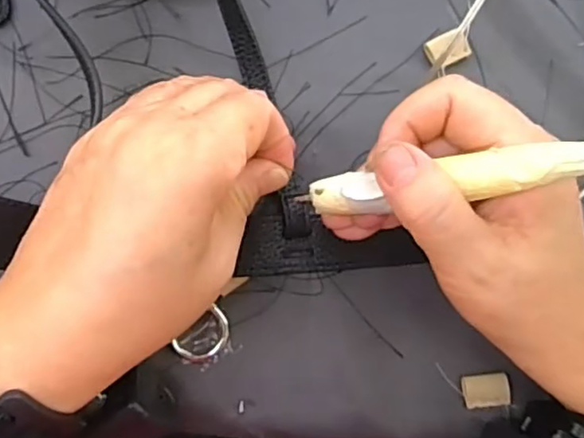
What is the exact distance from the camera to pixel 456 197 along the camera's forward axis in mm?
213

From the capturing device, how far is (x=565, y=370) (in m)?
0.243

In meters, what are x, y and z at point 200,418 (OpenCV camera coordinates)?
(-0.041, 0.086, 0.267)

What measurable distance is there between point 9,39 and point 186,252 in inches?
5.90

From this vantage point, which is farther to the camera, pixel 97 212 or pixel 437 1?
pixel 437 1

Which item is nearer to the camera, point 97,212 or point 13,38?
point 97,212

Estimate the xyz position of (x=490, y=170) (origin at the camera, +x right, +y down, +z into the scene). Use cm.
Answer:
(6.8, -1.8, 21.4)

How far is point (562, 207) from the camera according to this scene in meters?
0.220

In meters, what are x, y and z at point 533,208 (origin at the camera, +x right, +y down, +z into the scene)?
(0.084, -0.004, 0.220)

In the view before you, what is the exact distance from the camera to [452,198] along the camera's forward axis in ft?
0.695

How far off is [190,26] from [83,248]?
0.133 meters

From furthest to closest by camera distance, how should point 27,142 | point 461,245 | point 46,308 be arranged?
point 27,142, point 461,245, point 46,308

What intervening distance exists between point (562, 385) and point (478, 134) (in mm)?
105

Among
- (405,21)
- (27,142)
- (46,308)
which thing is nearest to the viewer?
(46,308)

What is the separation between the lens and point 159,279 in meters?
0.191

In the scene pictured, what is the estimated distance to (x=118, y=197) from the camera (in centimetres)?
19.1

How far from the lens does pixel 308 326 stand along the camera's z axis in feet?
0.918

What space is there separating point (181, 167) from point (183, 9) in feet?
0.386

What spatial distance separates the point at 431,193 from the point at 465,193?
1.6cm

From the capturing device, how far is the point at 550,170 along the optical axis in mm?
204

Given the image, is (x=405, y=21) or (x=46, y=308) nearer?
(x=46, y=308)

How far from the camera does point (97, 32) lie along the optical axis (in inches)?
10.64

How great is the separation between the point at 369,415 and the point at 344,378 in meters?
0.020
